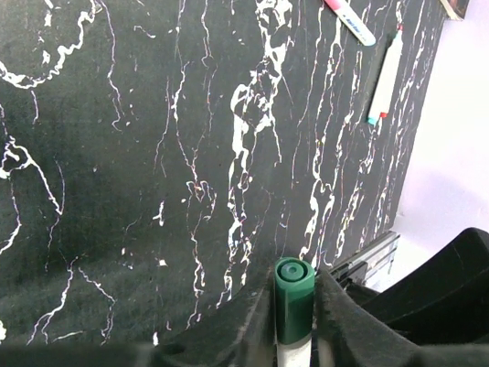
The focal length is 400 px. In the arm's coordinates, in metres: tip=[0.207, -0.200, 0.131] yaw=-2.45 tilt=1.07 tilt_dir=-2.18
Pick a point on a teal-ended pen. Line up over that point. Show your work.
Teal-ended pen: at (293, 272)
Going straight down, the gripper lands at: (90, 191)
Error right in the image ~ -0.018 m (as if seen from straight overhead; perspective puts the point's pixel right of the landing spot)
Error up in the image ~ 0.022 m (as if seen from straight overhead; perspective puts the point's pixel below the landing spot)
Image right, in the arm's axes = (cos(yaw), sin(yaw)) = (cos(-2.45), sin(-2.45)) = (-0.770, -0.638)
Image up, in the arm's axes = (-sin(yaw), cos(yaw)) = (0.638, -0.770)
Move = error right * image right + error up * image up = -0.018 * (-0.770, -0.638) + 0.022 * (0.638, -0.770) = (0.028, -0.005) m
Target = tip + move = (0.207, -0.200) + (0.028, -0.005) = (0.235, -0.205) m
Length of the move = sqrt(0.028**2 + (-0.005)**2) = 0.028 m
Already lined up (within 0.02 m)? 0.028 >= 0.02, so no
